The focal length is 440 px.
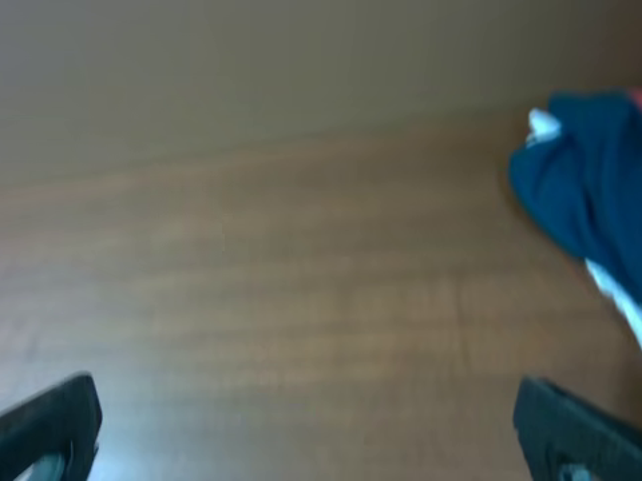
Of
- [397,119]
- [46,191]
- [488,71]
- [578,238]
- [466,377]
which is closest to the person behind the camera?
[466,377]

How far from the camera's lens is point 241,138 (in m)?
0.638

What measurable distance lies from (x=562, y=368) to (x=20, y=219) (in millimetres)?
714

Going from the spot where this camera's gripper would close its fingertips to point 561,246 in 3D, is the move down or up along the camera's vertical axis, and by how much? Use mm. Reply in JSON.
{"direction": "up", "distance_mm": 29}

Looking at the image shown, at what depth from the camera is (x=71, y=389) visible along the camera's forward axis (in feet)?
0.274

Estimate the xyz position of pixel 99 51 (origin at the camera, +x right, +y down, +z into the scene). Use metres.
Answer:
(-0.281, -0.240, 0.543)

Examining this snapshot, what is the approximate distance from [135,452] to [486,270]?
346mm

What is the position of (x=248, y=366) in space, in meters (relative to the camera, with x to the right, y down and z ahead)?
(-0.065, 0.113, 0.388)

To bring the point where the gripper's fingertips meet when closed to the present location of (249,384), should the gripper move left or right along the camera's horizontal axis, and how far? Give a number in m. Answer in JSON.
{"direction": "left", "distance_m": 0.061}

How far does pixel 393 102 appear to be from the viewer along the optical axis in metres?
0.596

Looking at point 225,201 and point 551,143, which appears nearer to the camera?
point 551,143

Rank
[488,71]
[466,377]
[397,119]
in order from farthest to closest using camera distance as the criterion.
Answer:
[397,119], [488,71], [466,377]

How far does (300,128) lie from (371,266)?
0.897ft

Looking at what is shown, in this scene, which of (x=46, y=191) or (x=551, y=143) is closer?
(x=551, y=143)

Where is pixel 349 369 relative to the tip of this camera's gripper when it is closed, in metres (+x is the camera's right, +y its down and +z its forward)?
(0.026, 0.075, 0.273)

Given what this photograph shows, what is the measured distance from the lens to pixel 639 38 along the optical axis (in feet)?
1.741

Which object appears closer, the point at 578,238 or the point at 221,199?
the point at 578,238

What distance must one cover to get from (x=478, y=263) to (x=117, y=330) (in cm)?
37.2

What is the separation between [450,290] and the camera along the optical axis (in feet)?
1.329

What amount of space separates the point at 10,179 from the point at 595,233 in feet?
2.684

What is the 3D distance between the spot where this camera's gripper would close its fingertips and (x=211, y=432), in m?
0.297

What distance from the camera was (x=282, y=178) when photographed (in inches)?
22.98

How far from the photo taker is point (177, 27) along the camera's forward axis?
52.3 centimetres

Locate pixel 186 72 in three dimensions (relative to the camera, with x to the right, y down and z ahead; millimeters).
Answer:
(-176, -220, 565)

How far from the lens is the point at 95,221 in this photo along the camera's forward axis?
596 mm

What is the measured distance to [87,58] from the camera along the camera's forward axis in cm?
55.1

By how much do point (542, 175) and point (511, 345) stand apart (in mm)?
188
